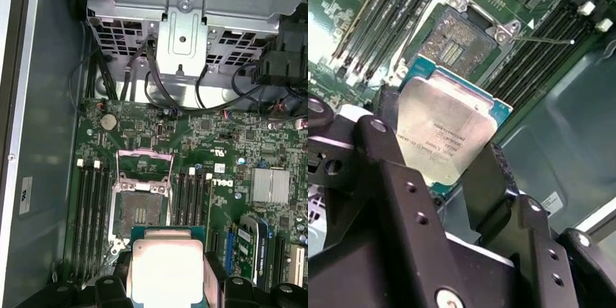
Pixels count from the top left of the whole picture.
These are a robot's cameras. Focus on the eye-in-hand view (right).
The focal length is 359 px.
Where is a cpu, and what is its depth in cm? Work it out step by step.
Position in the image: (447, 138)
Endpoints: (397, 103), (479, 152)
Size in the image = sqrt((479 - 397)^2 + (152 - 103)^2) = 96 px
Real size ≈ 4.2 cm
Depth = focal length * real size / size in the image = 359 * 4.2 / 96 = 15.7 cm
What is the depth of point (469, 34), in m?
0.288
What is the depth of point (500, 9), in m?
0.278
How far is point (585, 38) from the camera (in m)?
0.285
